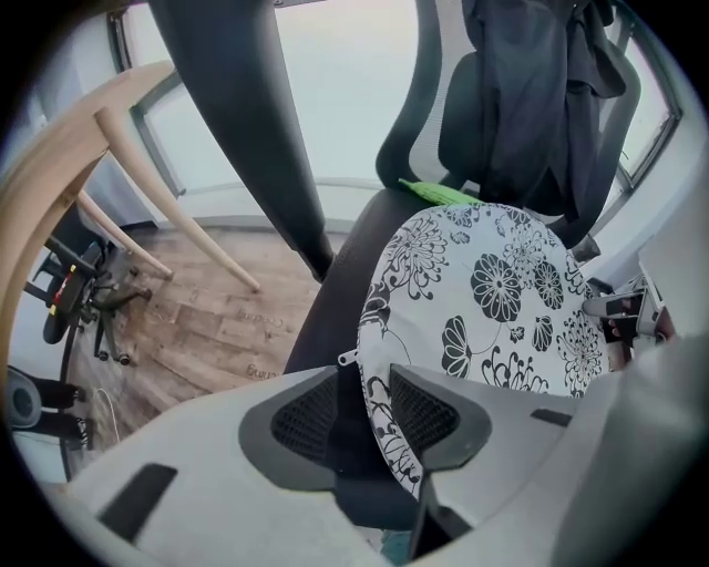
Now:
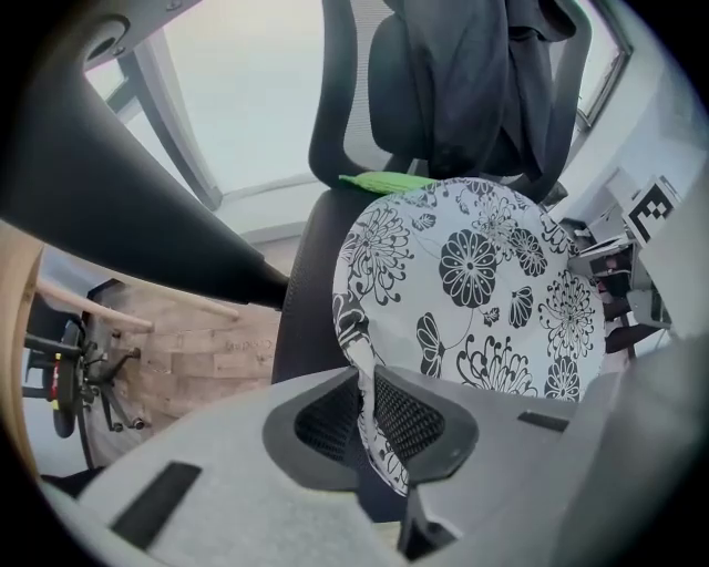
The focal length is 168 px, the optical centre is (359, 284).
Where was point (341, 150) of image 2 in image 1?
[406, 158]
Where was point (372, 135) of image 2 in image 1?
[437, 151]
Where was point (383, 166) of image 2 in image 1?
[439, 180]
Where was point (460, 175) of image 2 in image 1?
[504, 202]
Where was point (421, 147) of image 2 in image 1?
[476, 171]
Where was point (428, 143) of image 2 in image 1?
[483, 168]
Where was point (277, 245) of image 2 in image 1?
hidden
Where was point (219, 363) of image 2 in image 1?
[226, 328]
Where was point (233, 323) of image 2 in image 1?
[252, 294]
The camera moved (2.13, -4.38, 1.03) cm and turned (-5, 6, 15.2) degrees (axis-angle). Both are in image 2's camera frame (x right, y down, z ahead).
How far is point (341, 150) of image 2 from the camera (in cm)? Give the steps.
Same point in image 1: (406, 158)
Lens distortion: too large to triangulate
Depth by eye: about 21.9 cm
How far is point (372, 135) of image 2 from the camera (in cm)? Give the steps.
Same point in image 1: (437, 151)
Lens distortion: too large to triangulate
Depth by eye: about 20.1 cm
